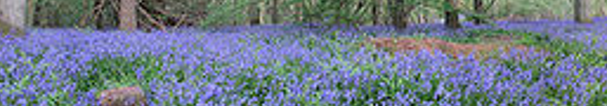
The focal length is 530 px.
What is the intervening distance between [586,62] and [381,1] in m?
4.80

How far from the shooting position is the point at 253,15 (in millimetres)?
20481

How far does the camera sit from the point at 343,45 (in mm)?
7100

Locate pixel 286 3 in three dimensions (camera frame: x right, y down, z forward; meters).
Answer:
(-0.39, -0.96, 10.59)

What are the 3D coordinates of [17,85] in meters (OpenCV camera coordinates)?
(-1.63, 0.21, 2.76)

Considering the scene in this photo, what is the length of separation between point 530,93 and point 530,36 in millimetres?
6107

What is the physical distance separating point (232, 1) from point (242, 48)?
32.5 feet

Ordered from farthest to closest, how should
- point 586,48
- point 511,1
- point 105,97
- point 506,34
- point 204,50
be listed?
point 511,1, point 506,34, point 586,48, point 204,50, point 105,97

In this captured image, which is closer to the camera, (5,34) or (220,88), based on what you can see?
(220,88)

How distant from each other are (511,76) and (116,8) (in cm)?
1019

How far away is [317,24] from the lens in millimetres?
11741

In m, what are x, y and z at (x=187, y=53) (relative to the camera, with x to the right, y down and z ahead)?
(-1.14, 0.01, 5.12)

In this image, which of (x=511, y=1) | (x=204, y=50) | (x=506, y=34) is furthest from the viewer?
(x=511, y=1)

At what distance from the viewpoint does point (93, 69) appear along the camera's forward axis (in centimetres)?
432

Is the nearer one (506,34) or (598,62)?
(598,62)

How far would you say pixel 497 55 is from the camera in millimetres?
6482

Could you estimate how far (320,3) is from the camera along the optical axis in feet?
36.3

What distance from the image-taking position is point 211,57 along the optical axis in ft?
15.7

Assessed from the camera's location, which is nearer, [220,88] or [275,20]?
[220,88]

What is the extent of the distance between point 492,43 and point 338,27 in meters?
3.50

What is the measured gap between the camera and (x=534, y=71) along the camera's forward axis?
5592 mm

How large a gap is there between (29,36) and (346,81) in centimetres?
535

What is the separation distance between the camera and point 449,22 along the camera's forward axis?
40.9 feet
